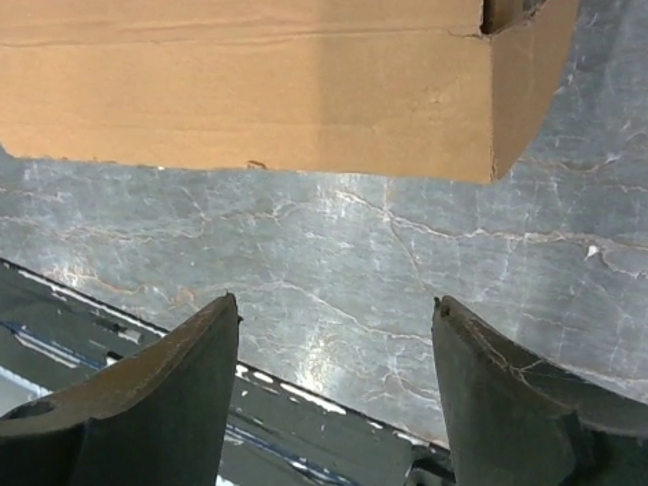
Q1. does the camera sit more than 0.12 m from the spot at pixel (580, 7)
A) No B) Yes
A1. B)

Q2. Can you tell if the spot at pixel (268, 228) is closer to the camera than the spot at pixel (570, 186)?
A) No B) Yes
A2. A)

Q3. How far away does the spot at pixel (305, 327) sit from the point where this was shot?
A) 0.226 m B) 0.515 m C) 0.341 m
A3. C)

